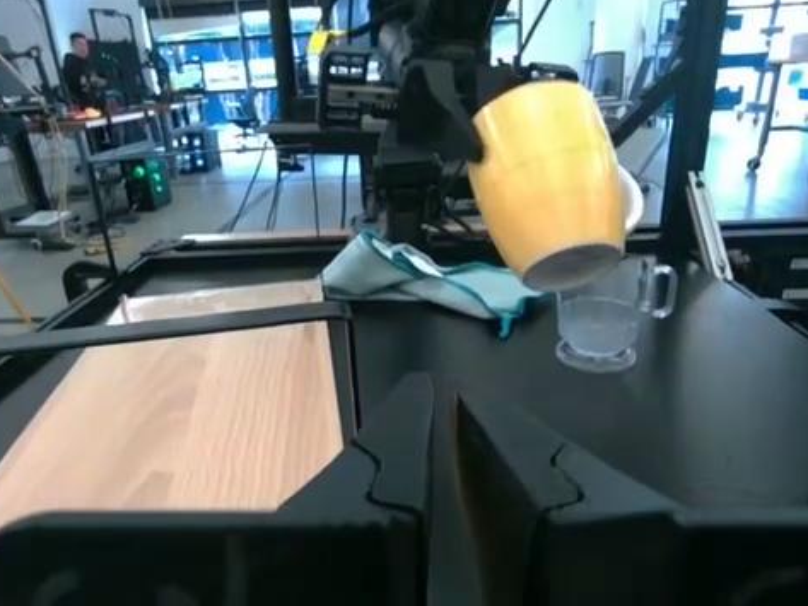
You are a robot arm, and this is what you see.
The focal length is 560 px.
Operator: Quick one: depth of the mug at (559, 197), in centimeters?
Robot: 29.9 cm.
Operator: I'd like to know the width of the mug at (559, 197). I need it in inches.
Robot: 3.2 in.
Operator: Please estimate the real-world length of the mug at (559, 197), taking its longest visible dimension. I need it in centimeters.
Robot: 12.1 cm.
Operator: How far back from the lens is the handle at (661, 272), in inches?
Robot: 17.5 in.
